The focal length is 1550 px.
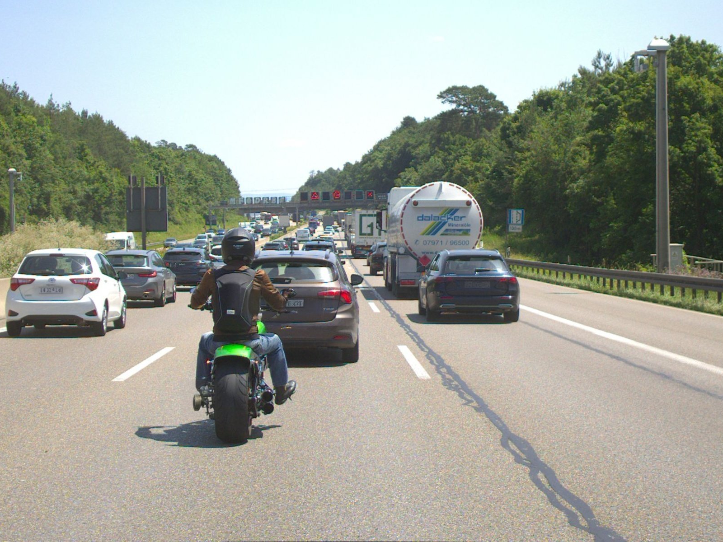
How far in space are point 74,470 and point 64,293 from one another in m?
15.4

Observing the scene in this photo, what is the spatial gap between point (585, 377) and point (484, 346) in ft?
18.5

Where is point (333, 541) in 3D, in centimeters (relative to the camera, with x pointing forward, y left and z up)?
(803, 15, -139)

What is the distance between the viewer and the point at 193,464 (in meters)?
10.8

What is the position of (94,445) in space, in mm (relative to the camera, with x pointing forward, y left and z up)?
(11860, 2049, -1328)

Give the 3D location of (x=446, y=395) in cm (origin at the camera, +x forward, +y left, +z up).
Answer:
(1593, -87, -128)

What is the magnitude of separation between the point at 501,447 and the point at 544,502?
254 cm

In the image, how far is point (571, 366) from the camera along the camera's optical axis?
19.7 metres

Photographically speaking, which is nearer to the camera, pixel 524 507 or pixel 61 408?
pixel 524 507

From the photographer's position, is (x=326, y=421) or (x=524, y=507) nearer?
(x=524, y=507)

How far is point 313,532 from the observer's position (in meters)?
8.30

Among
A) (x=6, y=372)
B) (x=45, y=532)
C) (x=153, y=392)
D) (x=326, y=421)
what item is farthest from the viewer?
(x=6, y=372)

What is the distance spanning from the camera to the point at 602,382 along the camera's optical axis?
17525 millimetres

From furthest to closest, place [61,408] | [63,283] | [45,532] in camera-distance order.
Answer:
1. [63,283]
2. [61,408]
3. [45,532]

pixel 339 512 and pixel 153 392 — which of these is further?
pixel 153 392

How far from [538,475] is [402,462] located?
3.54 feet

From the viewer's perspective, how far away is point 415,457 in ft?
37.2

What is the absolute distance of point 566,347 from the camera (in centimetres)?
2360

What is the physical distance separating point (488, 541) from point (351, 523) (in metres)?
0.89

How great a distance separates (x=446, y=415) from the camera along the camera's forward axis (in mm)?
14098

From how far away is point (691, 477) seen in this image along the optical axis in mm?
10407

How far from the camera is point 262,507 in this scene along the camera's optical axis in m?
9.05

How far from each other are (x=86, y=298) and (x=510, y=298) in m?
8.92
